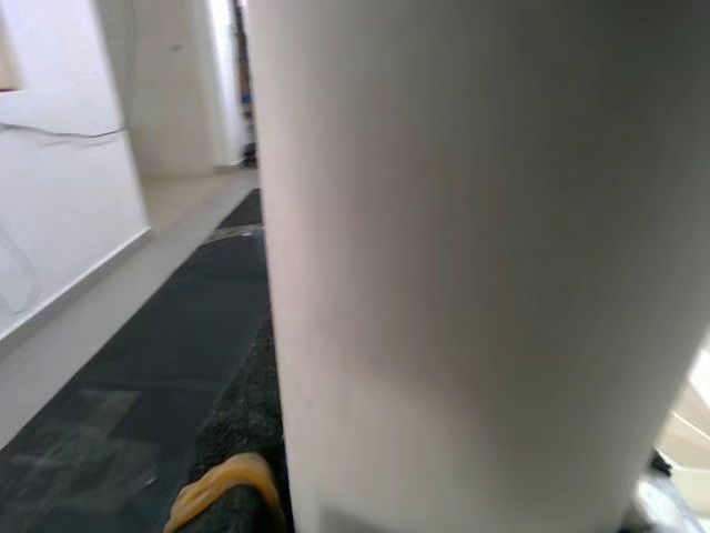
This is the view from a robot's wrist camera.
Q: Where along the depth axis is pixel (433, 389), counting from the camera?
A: 5.3 cm or so.
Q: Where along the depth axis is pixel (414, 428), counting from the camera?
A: 5.6 cm or so.
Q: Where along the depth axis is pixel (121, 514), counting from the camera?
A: 28.5 cm or so.
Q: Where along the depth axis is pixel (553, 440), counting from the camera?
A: 5.5 cm or so.
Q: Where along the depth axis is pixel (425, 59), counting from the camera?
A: 4.0 cm or so.
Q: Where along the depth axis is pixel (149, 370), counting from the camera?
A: 40.8 cm or so.
